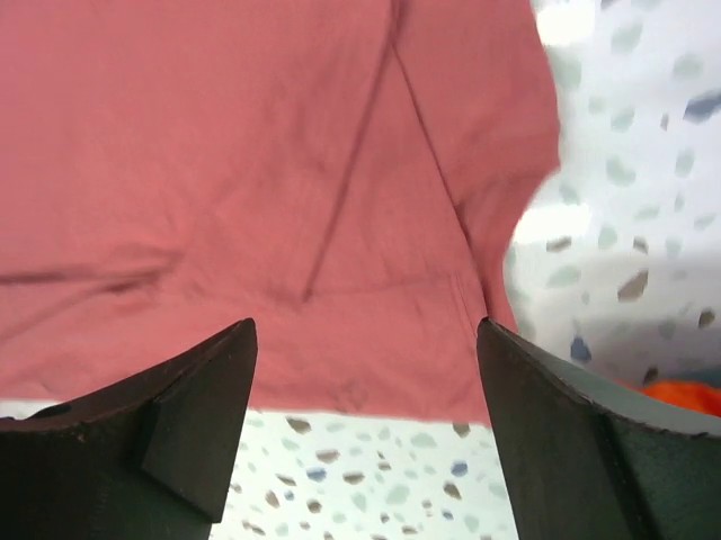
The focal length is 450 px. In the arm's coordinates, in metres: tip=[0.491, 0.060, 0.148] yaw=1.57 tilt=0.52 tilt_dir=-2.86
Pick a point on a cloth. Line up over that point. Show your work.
Cloth: at (319, 169)
Going straight down, the gripper lands at: (400, 226)
Gap right in the image ≈ -0.049 m
Gap up in the image ≈ 0.033 m
Image right, in the arm's axes = (cos(yaw), sin(yaw)) = (cos(1.57), sin(1.57)) = (0.001, 1.000)
Image up, in the arm's axes = (-sin(yaw), cos(yaw)) = (-1.000, 0.001)
Move = gap right × image right + gap up × image up = -0.049 × (0.001, 1.000) + 0.033 × (-1.000, 0.001) = (-0.033, -0.049) m
Target = tip + move = (0.491, 0.060) + (-0.033, -0.049) = (0.458, 0.011) m
Length of the move = √((-0.033)² + (-0.049)²) = 0.059 m
Lined up already (within 0.02 m)? 0.059 ≥ 0.02, so no
